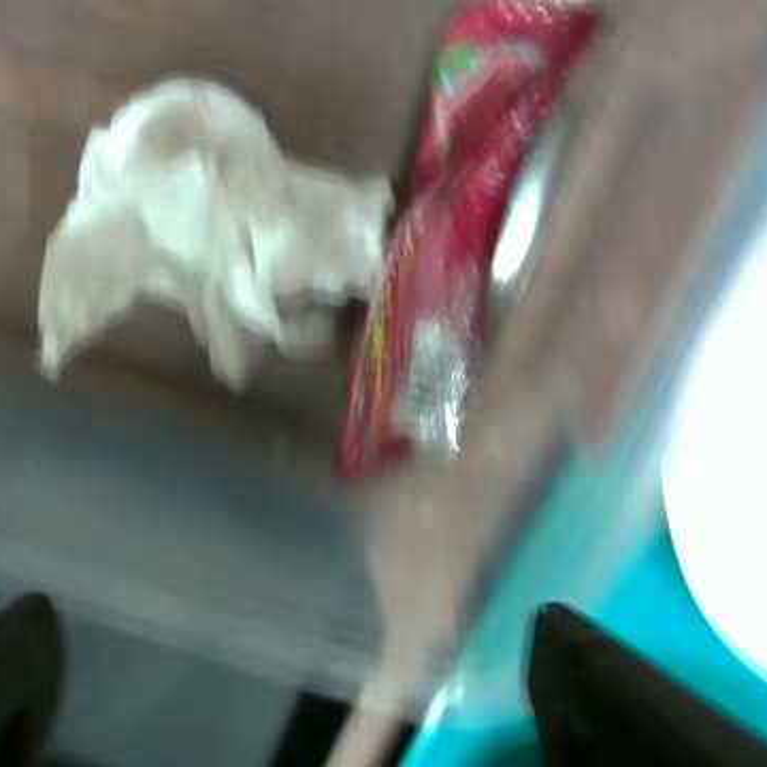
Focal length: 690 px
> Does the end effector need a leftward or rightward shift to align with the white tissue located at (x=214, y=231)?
Left.
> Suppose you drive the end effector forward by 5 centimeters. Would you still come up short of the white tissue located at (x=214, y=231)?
Yes.
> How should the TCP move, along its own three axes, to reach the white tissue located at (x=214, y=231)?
2.0 centimeters to the left, 3.1 centimeters up, 10.0 centimeters forward.
